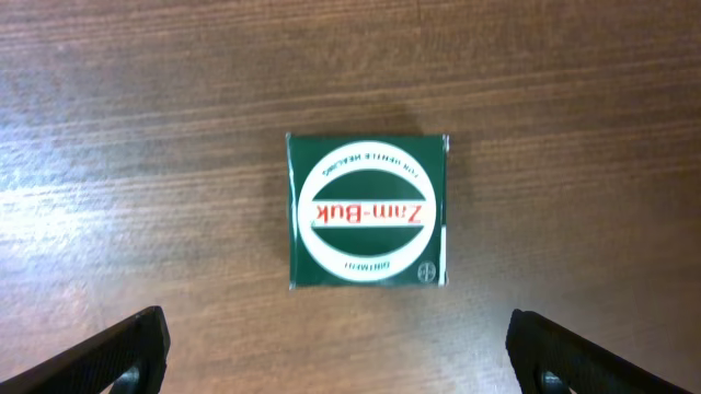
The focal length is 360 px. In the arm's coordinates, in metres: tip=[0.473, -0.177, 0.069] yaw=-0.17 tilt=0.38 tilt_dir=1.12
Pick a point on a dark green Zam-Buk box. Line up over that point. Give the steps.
Dark green Zam-Buk box: at (366, 215)
Spot straight below the gripper: (333, 273)
Offset right in the picture ≈ 0.013 m
Offset up in the picture ≈ 0.024 m
Picture right, in the arm's axes = (cos(yaw), sin(yaw)) = (cos(-0.17), sin(-0.17)) = (0.986, -0.169)
Picture up, in the arm's axes = (-sin(yaw), cos(yaw)) = (0.169, 0.986)
Move = offset right * picture right + offset up * picture up = 0.013 * (0.986, -0.169) + 0.024 * (0.169, 0.986) = (0.017, 0.021) m
Goal = tip + move = (0.473, -0.177) + (0.017, 0.021) = (0.490, -0.156) m
Length of the move = sqrt(0.017^2 + 0.021^2) = 0.027 m
Already lined up (within 0.02 m)? 0.027 >= 0.02, so no
